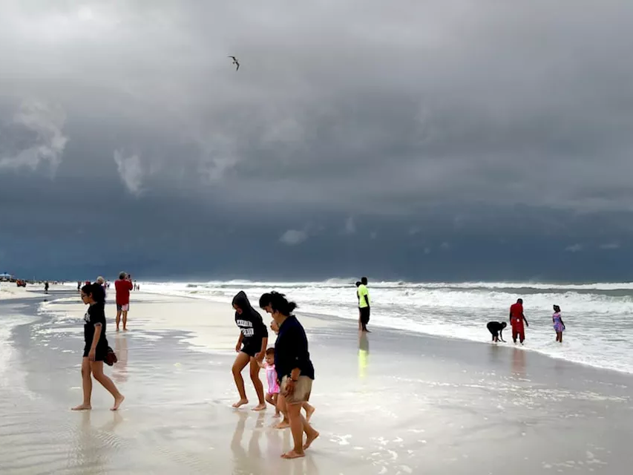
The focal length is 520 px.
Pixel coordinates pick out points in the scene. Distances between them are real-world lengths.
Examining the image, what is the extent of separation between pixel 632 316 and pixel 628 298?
405 inches

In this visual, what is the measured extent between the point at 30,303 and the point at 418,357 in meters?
32.4

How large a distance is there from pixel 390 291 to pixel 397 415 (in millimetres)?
55752

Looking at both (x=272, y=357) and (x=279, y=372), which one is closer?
(x=279, y=372)

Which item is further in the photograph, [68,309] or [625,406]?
[68,309]

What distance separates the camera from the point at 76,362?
35.5 feet

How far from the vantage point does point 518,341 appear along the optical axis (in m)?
18.3

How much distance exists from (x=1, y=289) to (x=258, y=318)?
257ft

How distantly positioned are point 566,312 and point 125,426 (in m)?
32.1

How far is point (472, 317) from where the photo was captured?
28.5m

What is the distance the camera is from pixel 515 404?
8.45 metres

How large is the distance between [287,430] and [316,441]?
0.51 meters

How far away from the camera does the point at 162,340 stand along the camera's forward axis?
15.3 metres

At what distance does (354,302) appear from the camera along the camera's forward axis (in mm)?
45934

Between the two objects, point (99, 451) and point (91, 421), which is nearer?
point (99, 451)

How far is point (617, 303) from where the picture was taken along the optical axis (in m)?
37.3

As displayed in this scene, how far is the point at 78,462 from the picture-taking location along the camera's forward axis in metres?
4.90

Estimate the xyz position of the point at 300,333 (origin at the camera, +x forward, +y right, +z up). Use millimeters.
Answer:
(5535, -171, -1024)

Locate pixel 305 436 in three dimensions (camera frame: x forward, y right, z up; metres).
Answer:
(6.19, -0.14, -2.36)

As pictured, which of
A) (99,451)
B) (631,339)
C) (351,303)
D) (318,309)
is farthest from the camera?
(351,303)

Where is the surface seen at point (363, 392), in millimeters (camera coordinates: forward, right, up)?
(8886, 771, -2609)

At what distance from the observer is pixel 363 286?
63.0ft

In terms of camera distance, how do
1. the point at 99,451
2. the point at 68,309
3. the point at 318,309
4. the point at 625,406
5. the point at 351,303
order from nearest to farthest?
the point at 99,451
the point at 625,406
the point at 68,309
the point at 318,309
the point at 351,303
